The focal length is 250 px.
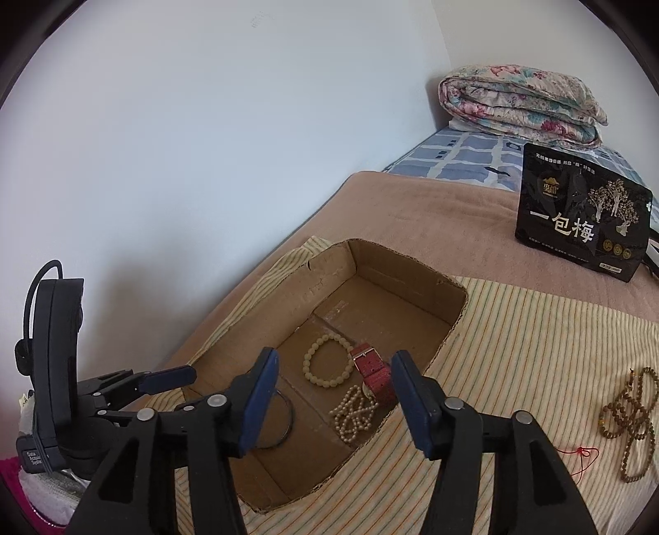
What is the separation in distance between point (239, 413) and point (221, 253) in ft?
1.228

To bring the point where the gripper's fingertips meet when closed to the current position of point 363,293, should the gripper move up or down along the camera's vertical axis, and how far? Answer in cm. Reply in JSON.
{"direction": "up", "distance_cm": 2.7}

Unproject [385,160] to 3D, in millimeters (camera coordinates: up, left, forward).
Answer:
(370, -158, 670)

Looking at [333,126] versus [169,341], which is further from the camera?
[333,126]

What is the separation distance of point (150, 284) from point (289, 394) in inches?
10.55

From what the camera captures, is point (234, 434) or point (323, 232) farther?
point (323, 232)

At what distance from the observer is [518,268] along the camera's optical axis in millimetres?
274

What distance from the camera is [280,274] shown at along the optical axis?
1.302ft

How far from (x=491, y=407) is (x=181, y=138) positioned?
19.77 inches

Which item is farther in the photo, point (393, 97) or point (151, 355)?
point (393, 97)

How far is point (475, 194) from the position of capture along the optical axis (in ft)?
1.361

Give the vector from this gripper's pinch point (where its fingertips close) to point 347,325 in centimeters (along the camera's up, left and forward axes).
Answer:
(-0.7, -1.7, 15.3)

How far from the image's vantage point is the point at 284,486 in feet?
0.581

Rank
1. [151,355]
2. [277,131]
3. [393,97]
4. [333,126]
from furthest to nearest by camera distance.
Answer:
[393,97] → [333,126] → [277,131] → [151,355]

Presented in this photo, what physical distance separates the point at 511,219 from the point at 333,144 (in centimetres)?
40.0

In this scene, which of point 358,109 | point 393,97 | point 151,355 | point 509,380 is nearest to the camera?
point 509,380

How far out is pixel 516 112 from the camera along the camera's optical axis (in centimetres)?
60.0

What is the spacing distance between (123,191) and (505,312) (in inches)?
20.10

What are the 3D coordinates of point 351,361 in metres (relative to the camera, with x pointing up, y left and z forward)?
(-0.077, -0.020, 0.250)

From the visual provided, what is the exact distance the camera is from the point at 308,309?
1.014ft

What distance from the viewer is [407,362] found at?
0.325ft

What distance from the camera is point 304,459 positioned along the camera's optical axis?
0.633 ft

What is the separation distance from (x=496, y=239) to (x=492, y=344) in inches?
7.40

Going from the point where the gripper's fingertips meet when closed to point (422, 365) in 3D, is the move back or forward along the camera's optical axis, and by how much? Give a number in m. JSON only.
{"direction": "forward", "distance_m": 0.096}

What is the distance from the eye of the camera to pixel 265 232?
453 mm

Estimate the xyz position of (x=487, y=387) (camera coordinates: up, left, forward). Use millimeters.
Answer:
(-95, -147, 192)

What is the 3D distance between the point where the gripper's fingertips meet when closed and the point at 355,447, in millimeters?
123
